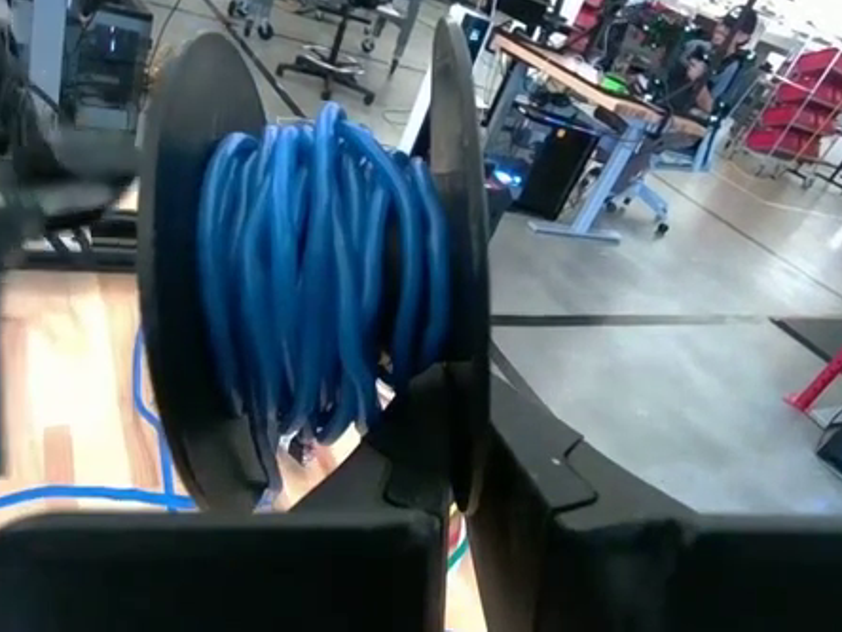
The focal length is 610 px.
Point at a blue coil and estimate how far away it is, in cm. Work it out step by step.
Location: (275, 240)
Endpoints: (200, 273), (446, 273)
Size in the image = 446 − 200 = 246 px
Real size ≈ 3.9 cm
Distance from the camera = focal length × real size ÷ size in the image = 610 × 3.9 ÷ 246 = 9.7 cm
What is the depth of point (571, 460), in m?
0.067
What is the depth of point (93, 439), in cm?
36.4
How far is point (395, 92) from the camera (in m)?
4.072
